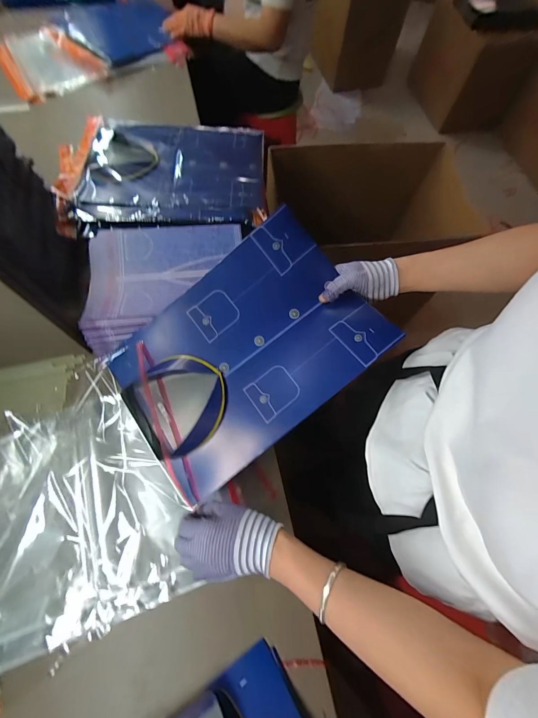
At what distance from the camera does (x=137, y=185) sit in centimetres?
69.5

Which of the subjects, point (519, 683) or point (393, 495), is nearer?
point (519, 683)

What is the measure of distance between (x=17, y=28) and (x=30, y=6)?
11.3 cm

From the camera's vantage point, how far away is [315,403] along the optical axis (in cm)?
42.9

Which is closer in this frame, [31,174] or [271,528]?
[271,528]

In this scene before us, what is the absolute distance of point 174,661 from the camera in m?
0.415

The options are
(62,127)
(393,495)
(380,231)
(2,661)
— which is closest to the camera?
(393,495)

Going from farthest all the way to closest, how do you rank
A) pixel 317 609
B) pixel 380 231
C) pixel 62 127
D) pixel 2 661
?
pixel 380 231 → pixel 62 127 → pixel 2 661 → pixel 317 609

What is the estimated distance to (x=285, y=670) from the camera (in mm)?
421

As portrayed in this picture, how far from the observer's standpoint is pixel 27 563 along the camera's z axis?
45.0 cm

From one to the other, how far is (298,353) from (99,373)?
337 mm

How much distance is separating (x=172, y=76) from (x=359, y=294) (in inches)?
43.27

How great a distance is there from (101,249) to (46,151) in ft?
2.580

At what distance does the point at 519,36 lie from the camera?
1748 mm

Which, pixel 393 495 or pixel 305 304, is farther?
pixel 305 304

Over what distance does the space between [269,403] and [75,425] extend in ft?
1.132

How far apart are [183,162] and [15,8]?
4.199 ft

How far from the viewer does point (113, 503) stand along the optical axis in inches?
18.85

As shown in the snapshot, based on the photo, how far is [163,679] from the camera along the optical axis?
1.332 feet

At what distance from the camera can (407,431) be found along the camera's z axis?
36.1 centimetres

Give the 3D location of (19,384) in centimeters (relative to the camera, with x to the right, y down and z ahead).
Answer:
(-44.2, 4.6, 54.3)

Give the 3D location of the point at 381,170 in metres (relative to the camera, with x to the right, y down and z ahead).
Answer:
(0.410, -0.682, 1.111)

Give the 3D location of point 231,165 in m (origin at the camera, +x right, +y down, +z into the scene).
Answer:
(-0.088, -0.449, 0.712)
